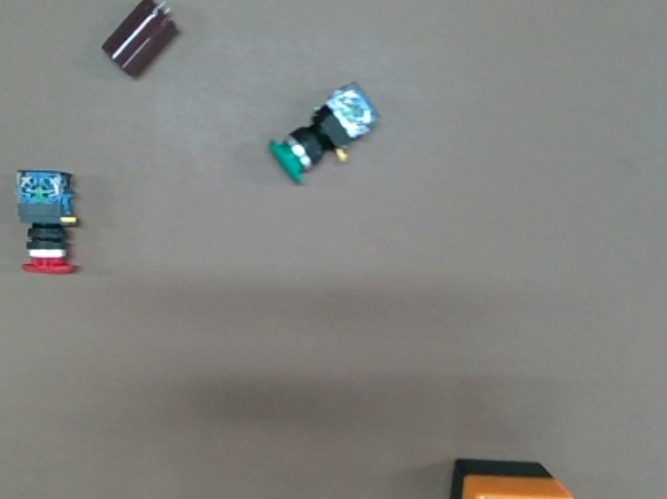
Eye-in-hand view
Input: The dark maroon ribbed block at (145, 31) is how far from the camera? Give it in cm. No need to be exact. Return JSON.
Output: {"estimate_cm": 45}
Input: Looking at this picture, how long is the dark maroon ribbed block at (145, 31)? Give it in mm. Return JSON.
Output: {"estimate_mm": 54}
